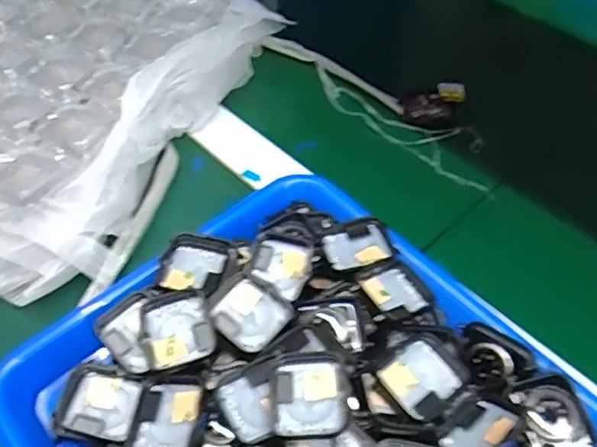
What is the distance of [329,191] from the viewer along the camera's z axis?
1.351 feet

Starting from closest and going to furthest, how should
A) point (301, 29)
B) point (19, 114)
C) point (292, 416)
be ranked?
1. point (292, 416)
2. point (19, 114)
3. point (301, 29)

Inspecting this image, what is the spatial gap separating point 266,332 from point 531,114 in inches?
13.31

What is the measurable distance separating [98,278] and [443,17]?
97.9 centimetres

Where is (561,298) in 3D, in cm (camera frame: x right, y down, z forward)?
(19.0, 5.4, 42.9)

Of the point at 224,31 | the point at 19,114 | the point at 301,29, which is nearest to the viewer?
the point at 19,114

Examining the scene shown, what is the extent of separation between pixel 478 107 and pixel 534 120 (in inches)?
1.97

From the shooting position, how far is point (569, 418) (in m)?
0.295

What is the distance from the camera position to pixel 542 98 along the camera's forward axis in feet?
1.708

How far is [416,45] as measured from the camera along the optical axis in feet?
3.954

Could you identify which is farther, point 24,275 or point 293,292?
point 24,275

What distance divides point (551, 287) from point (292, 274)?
0.204m

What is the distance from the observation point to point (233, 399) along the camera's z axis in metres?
0.297

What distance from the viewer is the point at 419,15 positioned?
46.02 inches

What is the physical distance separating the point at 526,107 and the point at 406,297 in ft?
0.890

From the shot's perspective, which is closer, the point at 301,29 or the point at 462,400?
the point at 462,400

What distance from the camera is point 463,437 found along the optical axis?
307 mm

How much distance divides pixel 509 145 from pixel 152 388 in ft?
1.254

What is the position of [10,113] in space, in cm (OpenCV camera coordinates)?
(-20.7, -7.9, 42.6)

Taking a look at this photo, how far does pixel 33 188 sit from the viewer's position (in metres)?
0.373

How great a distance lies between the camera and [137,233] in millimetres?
411

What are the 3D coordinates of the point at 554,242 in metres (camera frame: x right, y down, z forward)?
(0.186, 0.014, 0.431)

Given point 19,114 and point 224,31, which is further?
point 224,31
